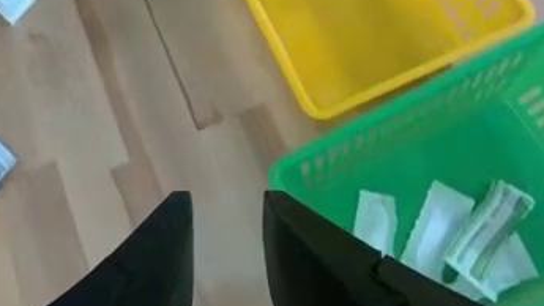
Question: How far apart are pixel column 435, row 186 and pixel column 469, row 275 in real space, point to point? [inches]
Answer: 1.8 inches or so.

Question: Give an estimate of the distance between pixel column 227, row 305 and pixel column 469, row 238. [inches]
Answer: Best guess: 5.0 inches.

Question: Along the viewing direction, how far away is pixel column 227, row 305? [inches]
Answer: Close to 10.9 inches.

Question: How far from the camera would you say pixel column 469, row 275 is? [inches]
Answer: I'd say 10.7 inches.

Question: I'd like the distance from the camera to pixel column 360, row 212. [inches]
Answer: It's 11.1 inches away.

